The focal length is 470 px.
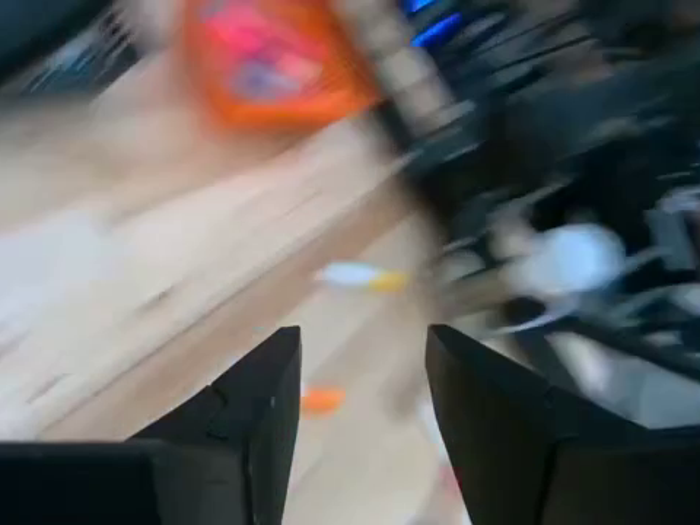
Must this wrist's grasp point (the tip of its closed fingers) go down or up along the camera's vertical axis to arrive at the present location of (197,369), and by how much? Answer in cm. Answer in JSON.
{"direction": "down", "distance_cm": 4.4}

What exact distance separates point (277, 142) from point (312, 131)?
0.166ft

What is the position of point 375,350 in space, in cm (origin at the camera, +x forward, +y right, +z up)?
(38.9, 2.0, -7.2)

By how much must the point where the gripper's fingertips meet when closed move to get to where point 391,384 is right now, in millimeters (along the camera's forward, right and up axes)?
(277, 29, -79)

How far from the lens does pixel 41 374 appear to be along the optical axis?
0.733 ft

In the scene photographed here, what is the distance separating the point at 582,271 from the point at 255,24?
337 millimetres

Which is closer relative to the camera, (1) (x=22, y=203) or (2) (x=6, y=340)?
(2) (x=6, y=340)

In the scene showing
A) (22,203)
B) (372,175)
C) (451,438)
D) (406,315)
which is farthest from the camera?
(372,175)

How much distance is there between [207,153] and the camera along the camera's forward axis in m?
0.34

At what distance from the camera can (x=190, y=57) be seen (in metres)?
0.36

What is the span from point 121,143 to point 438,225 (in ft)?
1.10

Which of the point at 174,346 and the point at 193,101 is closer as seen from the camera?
the point at 174,346

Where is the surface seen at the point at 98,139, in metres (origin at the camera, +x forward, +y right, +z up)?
(0.289, -0.159, 0.078)

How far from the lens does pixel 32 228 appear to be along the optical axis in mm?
245

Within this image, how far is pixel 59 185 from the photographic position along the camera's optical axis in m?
0.26

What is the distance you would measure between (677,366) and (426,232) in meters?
0.27

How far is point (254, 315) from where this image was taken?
0.32 meters

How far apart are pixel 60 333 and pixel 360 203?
281 millimetres

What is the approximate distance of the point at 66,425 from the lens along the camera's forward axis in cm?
22.2

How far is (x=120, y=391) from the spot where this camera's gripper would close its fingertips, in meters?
0.19

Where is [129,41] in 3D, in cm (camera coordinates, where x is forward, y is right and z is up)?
(27.9, -13.4, 13.4)

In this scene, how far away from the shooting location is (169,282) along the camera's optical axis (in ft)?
0.94

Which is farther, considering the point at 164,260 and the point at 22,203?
the point at 164,260

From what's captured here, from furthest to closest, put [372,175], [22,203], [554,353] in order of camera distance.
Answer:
[554,353]
[372,175]
[22,203]

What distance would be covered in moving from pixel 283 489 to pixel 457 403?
0.118 ft

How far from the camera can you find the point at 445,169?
0.50 meters

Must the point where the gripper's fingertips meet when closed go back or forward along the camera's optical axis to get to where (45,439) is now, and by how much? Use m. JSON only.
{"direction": "forward", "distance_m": 0.105}
